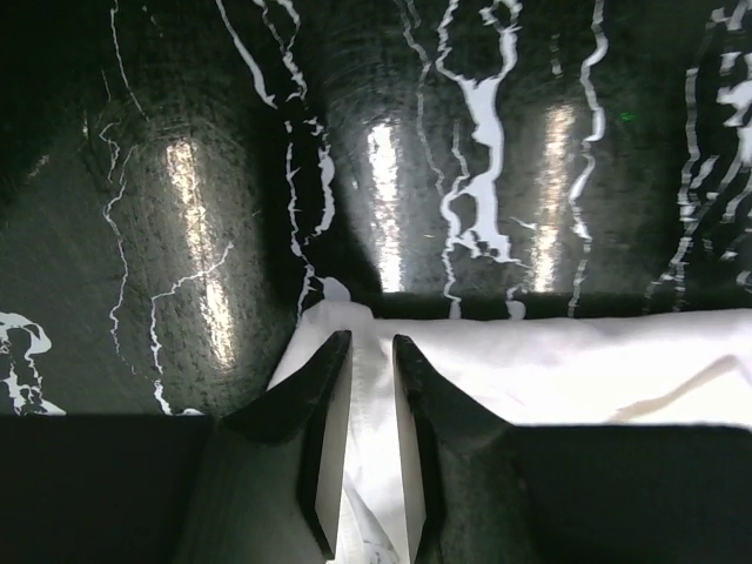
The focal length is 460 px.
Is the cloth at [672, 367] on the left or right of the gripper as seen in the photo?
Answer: Right
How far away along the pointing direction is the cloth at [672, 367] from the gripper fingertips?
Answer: 1.3cm
